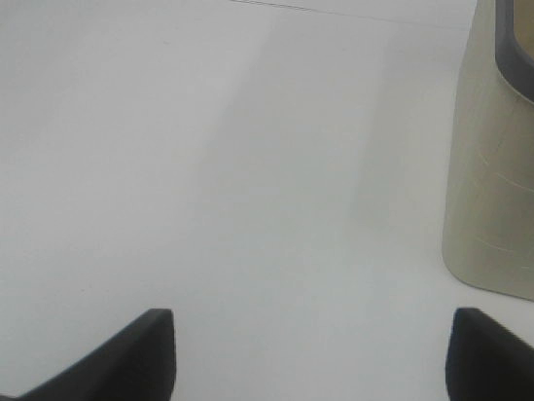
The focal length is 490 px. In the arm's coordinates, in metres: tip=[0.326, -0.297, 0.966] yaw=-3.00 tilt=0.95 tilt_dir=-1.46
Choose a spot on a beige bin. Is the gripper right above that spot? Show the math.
Beige bin: pixel (525, 195)
Going straight down, the gripper lands: below the picture
Gap right in the picture ≈ 0.140 m
Gap up in the picture ≈ 0.135 m
Picture right, in the arm's axes = (cos(yaw), sin(yaw)) = (cos(-3.00), sin(-3.00)) = (-0.990, -0.141)
Picture up, in the arm's axes = (-sin(yaw), cos(yaw)) = (0.141, -0.990)
Move = gap right × picture right + gap up × picture up = 0.140 × (-0.990, -0.141) + 0.135 × (0.141, -0.990) = (-0.120, -0.153) m
Goal = tip + move = (0.326, -0.297) + (-0.120, -0.153) = (0.206, -0.450) m
Length of the move = √((-0.120)² + (-0.153)²) = 0.194 m
Lined up (within 0.02 m)? 0.194 ≥ 0.02, so no
